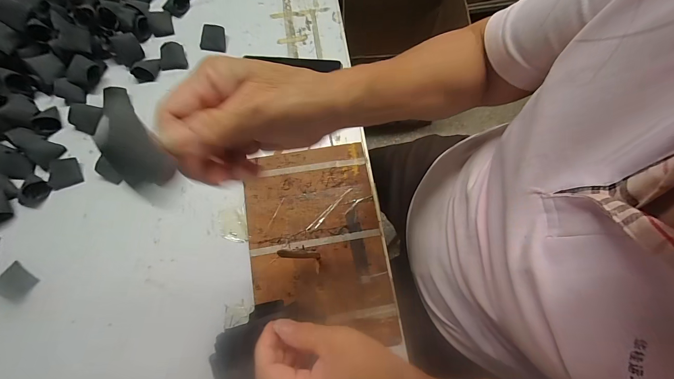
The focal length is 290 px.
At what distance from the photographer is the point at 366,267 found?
0.391 m

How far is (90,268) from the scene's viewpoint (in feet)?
1.325

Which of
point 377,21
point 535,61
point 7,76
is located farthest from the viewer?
point 377,21

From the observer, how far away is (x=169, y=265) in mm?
404

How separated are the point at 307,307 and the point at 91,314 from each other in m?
0.287

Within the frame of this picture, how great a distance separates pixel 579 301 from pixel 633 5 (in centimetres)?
18.5

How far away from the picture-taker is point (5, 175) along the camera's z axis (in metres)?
0.426

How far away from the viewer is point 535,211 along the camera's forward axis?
0.232m

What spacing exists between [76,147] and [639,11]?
63.6 cm

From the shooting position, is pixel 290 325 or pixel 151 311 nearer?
pixel 290 325

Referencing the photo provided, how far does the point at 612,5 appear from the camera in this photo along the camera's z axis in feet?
0.592

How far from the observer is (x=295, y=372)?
201 millimetres

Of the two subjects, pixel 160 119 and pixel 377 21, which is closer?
pixel 160 119

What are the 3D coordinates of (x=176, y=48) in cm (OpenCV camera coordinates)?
(-26.0, -22.8, 47.6)

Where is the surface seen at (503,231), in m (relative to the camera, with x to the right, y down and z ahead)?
(0.144, 0.036, 0.253)

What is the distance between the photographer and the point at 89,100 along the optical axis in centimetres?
47.2

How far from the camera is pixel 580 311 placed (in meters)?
0.198

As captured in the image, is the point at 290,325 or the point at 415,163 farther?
the point at 415,163

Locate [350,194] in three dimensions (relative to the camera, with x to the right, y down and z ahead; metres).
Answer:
(0.018, 0.007, 0.415)

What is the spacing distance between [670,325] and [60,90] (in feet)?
2.346

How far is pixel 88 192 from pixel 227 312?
0.274 m

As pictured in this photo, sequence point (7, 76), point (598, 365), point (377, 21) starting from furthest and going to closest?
point (377, 21) > point (7, 76) > point (598, 365)

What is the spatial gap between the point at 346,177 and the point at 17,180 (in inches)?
19.10
